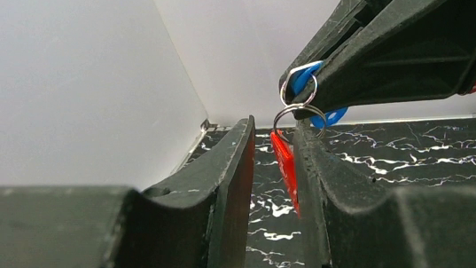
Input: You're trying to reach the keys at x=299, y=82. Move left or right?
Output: right
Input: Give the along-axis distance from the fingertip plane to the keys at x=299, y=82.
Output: 1.6cm
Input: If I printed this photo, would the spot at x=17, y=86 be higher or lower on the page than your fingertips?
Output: higher
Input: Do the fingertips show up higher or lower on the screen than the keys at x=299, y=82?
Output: lower
